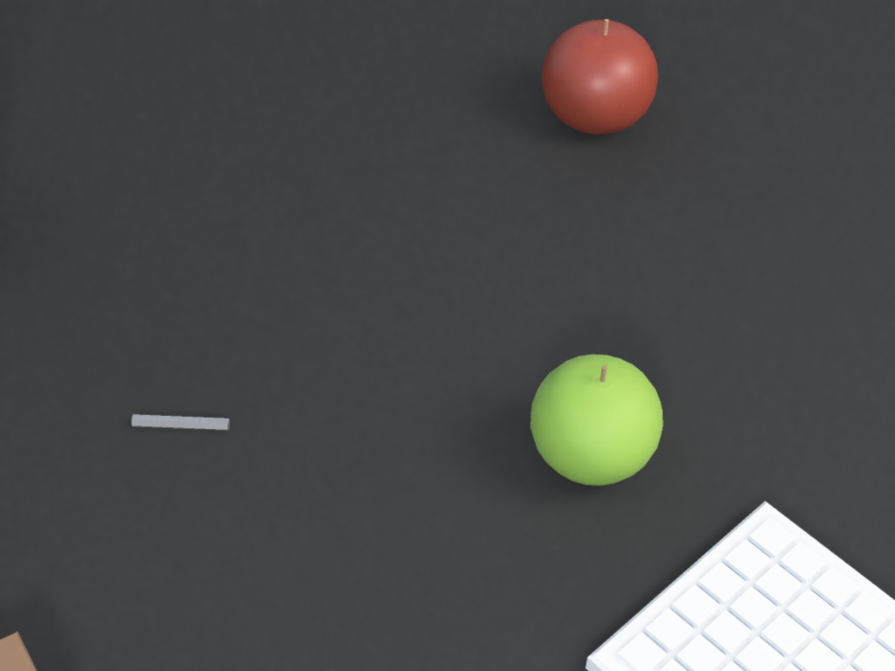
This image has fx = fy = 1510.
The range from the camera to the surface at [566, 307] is 0.856 m.
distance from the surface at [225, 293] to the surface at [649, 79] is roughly 0.290 m
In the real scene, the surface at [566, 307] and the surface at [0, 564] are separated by 0.335 m, point to point.
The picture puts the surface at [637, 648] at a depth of 0.691 m.
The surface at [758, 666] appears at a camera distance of 0.686 m.
